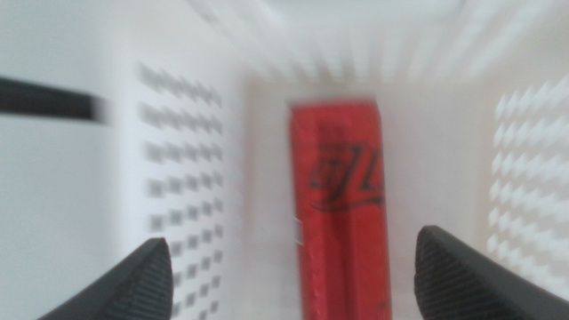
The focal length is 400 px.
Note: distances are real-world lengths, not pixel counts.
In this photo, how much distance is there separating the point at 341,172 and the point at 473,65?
0.100 meters

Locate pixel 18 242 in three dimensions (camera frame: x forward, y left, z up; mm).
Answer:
(268, 179, -54)

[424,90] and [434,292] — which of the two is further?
[424,90]

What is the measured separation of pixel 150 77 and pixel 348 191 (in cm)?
11.4

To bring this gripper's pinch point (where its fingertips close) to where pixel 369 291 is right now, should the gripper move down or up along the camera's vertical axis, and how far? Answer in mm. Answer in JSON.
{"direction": "down", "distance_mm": 41}

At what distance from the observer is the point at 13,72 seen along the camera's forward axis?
260mm

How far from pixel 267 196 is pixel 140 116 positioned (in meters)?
0.115

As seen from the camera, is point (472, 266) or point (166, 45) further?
point (166, 45)

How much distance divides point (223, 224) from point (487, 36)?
178mm

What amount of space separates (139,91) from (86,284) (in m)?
0.179

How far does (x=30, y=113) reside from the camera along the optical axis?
19.3cm

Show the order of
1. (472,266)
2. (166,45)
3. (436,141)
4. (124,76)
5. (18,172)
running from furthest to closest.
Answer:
(18,172)
(436,141)
(166,45)
(124,76)
(472,266)

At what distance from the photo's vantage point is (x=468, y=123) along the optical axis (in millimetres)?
244

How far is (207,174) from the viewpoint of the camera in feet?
0.743

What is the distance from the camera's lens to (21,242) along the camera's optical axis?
10.56 inches

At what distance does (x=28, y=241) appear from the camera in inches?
10.63

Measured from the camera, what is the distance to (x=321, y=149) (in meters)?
0.216

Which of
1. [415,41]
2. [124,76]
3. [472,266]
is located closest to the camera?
[472,266]

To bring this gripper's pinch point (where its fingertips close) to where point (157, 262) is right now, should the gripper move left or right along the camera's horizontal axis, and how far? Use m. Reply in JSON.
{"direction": "left", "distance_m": 0.038}

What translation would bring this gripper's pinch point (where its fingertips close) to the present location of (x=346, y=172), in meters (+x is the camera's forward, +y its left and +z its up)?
(0.096, -0.027, 0.023)

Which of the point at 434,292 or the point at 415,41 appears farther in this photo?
the point at 415,41

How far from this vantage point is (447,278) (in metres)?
0.098

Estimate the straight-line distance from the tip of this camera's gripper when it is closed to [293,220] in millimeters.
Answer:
151

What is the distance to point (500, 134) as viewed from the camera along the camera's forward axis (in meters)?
0.238

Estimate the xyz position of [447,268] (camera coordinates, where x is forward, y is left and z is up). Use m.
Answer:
(0.097, -0.038, -0.026)

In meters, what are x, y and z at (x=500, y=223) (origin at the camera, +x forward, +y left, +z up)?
(0.239, -0.126, -0.037)

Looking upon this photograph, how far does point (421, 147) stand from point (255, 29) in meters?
0.125
